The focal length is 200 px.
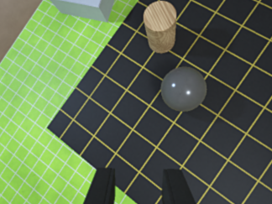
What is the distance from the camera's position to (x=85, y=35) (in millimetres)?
380

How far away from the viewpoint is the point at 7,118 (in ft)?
1.245

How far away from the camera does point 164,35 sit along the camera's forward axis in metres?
0.289

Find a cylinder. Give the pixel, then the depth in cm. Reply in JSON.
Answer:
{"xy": [160, 26], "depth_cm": 27.5}

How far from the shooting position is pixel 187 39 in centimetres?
34.5

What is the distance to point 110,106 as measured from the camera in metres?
0.348

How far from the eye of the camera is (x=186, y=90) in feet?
0.871

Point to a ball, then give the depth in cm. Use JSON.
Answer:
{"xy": [183, 89], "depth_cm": 26.6}
